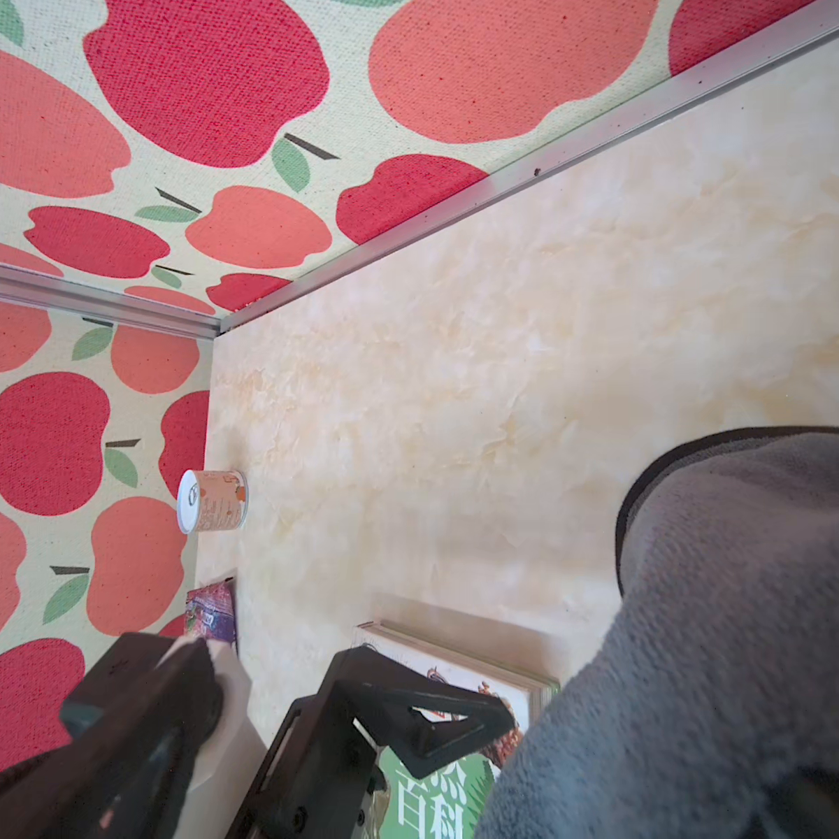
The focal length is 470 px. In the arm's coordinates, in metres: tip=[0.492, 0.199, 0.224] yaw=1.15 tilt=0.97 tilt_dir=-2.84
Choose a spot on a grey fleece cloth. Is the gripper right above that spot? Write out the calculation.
Grey fleece cloth: at (705, 694)
Spot straight below the gripper: (712, 580)
Offset right in the picture ≈ 0.045 m
Offset up in the picture ≈ 0.003 m
Picture right, in the arm's axes = (cos(yaw), sin(yaw)) = (cos(1.15), sin(1.15)) = (0.408, 0.913)
Picture up, in the arm's axes = (-sin(yaw), cos(yaw)) = (-0.913, 0.408)
Move = offset right × picture right + offset up × picture up = 0.045 × (0.408, 0.913) + 0.003 × (-0.913, 0.408) = (0.016, 0.042) m
New position = tip + move = (0.492, 0.199) + (0.016, 0.042) = (0.508, 0.241) m
Distance to move = √(0.016² + 0.042²) = 0.045 m
Lined up (within 0.02 m)? 0.045 ≥ 0.02, so no
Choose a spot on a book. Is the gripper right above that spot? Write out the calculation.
Book: at (430, 808)
Spot straight below the gripper: (712, 580)
Offset right in the picture ≈ -0.177 m
Offset up in the picture ≈ -0.150 m
Picture right, in the arm's axes = (cos(yaw), sin(yaw)) = (cos(1.15), sin(1.15)) = (0.408, 0.913)
Picture up, in the arm's axes = (-sin(yaw), cos(yaw)) = (-0.913, 0.408)
Move = offset right × picture right + offset up × picture up = -0.177 × (0.408, 0.913) + (-0.150) × (-0.913, 0.408) = (0.065, -0.223) m
New position = tip + move = (0.492, 0.199) + (0.065, -0.223) = (0.557, -0.024) m
Distance to move = √(0.065² + (-0.223)²) = 0.232 m
Lined up (within 0.02 m)? 0.232 ≥ 0.02, so no
